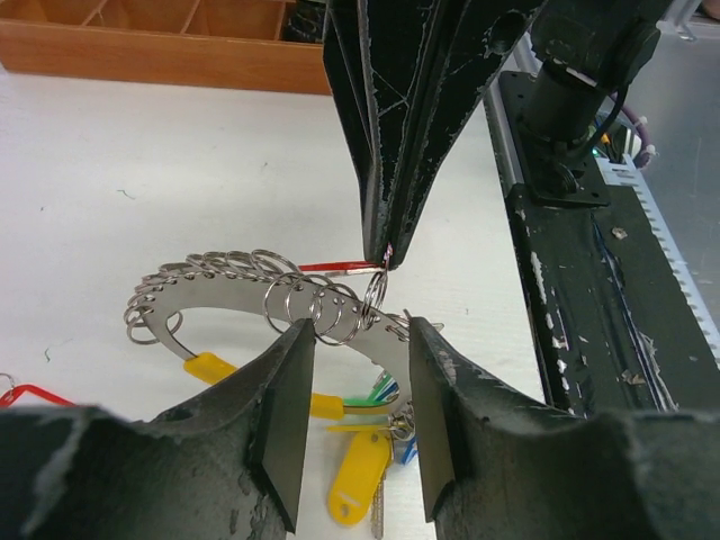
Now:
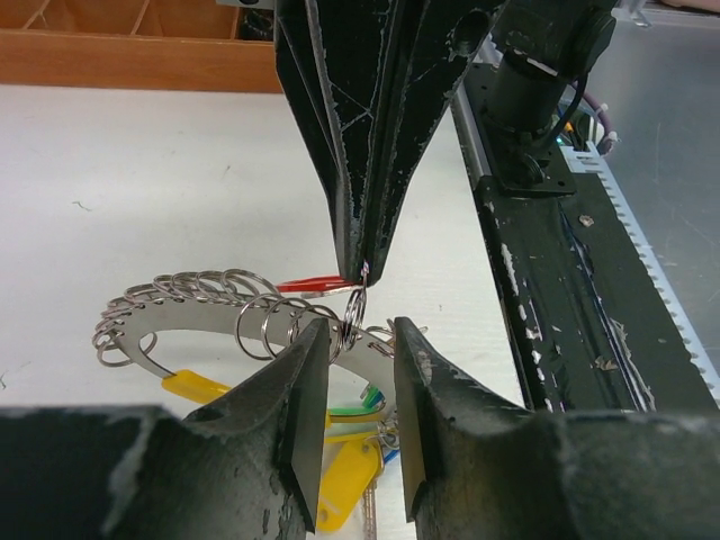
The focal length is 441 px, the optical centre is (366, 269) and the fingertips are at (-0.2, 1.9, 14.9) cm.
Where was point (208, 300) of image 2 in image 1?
[237, 276]
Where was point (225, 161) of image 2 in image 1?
[263, 157]
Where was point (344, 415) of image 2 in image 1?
[357, 406]
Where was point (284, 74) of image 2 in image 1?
[329, 65]
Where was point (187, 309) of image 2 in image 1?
[216, 286]
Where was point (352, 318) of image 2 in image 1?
[372, 299]
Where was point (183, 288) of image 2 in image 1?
[214, 264]
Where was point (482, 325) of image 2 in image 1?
[508, 331]
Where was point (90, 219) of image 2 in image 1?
[133, 207]
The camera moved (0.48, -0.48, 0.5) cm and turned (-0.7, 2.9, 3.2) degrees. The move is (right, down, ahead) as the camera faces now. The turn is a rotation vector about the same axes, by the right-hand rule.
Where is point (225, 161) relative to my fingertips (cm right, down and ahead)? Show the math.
In image 1: (263, 157)
Lens distortion: small
With the camera's turn undone = (263, 157) rotated by (0.7, -2.9, -3.2) degrees = (232, 156)
Disparity in x = 232 - 225 = 7 px, too small to triangulate
Estimated depth: about 36.4 cm
Right of the camera: about -11.8 cm
Down from the camera: about -9.0 cm
From the fingertips = (right, down, depth) - fingertips = (-11.8, -9.0, 36.4) - (-0.2, 1.9, 14.9) = (-11.6, -10.9, 21.5) cm
Is that point where the fingertips would close? no
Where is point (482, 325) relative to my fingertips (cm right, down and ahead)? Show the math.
In image 1: (508, 331)
Lens distortion: small
With the camera's turn undone = (508, 331) rotated by (0.7, -2.9, -3.2) degrees = (487, 317)
Disparity in y = 317 - 325 = -8 px, too small to triangulate
Estimated depth: about 29.9 cm
Right of the camera = (x - centre x) * depth / focal length = (482 - 366) * 29.9 / 441 = 7.9 cm
Down from the camera = (y - centre y) * depth / focal length = (325 - 269) * 29.9 / 441 = 3.8 cm
From the fingertips = (right, down, depth) - fingertips = (7.9, 3.8, 29.9) - (-0.2, 1.9, 14.9) = (8.1, 1.9, 15.0) cm
Is that point where the fingertips would close? no
